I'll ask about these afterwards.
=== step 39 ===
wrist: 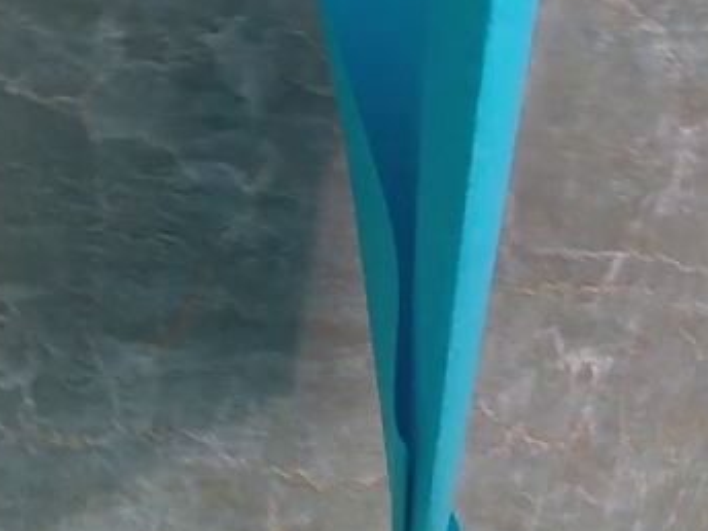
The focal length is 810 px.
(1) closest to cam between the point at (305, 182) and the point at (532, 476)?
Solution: The closer one is the point at (305, 182).
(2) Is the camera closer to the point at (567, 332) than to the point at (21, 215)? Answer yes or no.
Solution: no
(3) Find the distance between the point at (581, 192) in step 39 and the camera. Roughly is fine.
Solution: Approximately 21 cm.
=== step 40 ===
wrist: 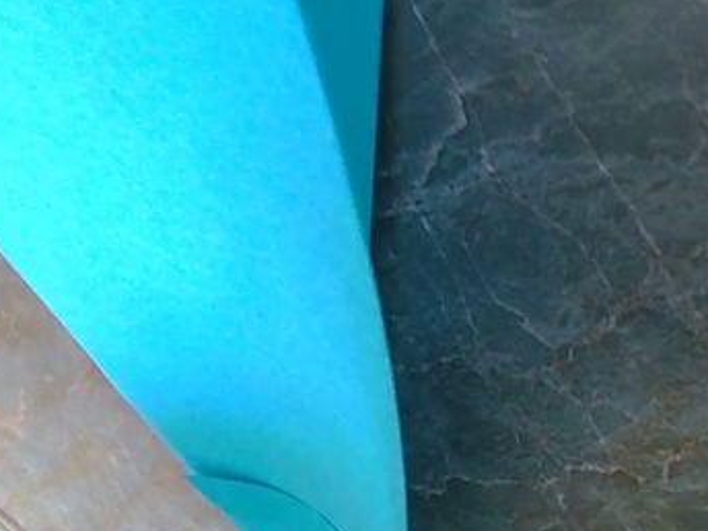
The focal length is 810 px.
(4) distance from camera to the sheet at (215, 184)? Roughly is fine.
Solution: 13 cm.
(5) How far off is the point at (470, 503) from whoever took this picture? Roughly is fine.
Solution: Around 16 cm.
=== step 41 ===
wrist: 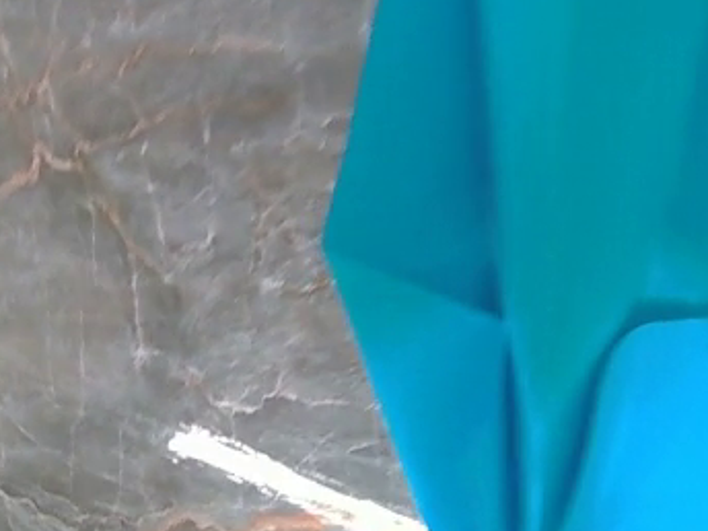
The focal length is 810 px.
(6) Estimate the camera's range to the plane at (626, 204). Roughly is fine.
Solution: Estimated at 15 cm.
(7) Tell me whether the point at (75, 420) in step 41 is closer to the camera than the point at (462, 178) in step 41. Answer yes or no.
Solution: no
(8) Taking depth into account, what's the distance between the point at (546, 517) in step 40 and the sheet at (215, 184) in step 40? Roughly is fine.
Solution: About 8 cm, straight-line.
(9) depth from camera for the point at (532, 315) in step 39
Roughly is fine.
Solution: It's about 21 cm away.
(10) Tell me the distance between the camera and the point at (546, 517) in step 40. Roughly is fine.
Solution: About 15 cm.
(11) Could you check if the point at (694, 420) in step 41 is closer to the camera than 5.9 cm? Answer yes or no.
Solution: no
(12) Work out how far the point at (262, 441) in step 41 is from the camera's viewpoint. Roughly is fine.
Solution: Its depth is about 19 cm.
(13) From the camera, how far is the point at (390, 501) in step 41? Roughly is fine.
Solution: The camera is 18 cm from the point at (390, 501) in step 41.
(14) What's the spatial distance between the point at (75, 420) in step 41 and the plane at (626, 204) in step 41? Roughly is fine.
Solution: Approximately 14 cm.
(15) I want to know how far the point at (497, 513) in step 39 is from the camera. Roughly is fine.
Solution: Estimated at 22 cm.
